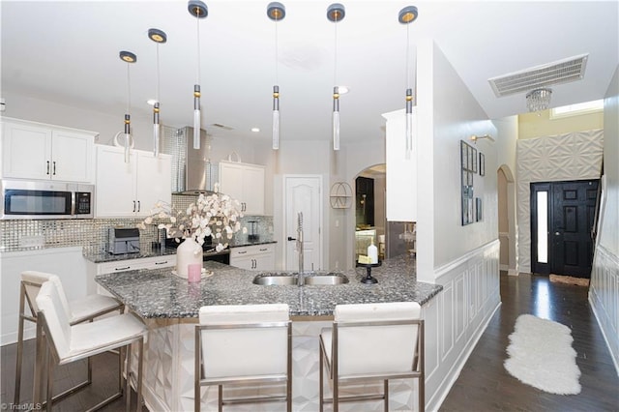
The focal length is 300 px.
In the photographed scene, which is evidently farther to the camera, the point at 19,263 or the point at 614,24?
the point at 19,263

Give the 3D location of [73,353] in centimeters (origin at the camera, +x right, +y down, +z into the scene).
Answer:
(-127, 79, 161)

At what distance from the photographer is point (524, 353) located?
3023mm

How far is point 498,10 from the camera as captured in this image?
1.93 metres

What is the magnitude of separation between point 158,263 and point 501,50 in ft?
14.0

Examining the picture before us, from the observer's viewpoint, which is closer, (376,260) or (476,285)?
(376,260)

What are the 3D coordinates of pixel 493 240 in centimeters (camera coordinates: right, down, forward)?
(267, 50, 436)

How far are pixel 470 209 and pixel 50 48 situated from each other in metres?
4.08

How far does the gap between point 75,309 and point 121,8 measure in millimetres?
2087

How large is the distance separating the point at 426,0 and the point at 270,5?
0.97m

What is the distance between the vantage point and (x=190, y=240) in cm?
242

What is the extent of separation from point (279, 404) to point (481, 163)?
11.0ft

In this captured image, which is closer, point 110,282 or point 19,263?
point 110,282

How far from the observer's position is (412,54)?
2518mm

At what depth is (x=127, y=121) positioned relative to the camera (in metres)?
2.33

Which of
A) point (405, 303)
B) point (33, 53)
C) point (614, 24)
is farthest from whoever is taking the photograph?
point (33, 53)

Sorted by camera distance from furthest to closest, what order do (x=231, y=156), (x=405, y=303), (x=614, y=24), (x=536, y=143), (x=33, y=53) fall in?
1. (x=536, y=143)
2. (x=231, y=156)
3. (x=33, y=53)
4. (x=614, y=24)
5. (x=405, y=303)

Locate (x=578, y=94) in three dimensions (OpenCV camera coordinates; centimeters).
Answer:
(300, -124, 335)

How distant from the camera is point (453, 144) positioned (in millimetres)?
2697

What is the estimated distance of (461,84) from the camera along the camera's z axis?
2.96 m

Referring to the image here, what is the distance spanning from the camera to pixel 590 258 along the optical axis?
20.0 ft

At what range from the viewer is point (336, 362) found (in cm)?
143

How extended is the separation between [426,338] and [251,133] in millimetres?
4244
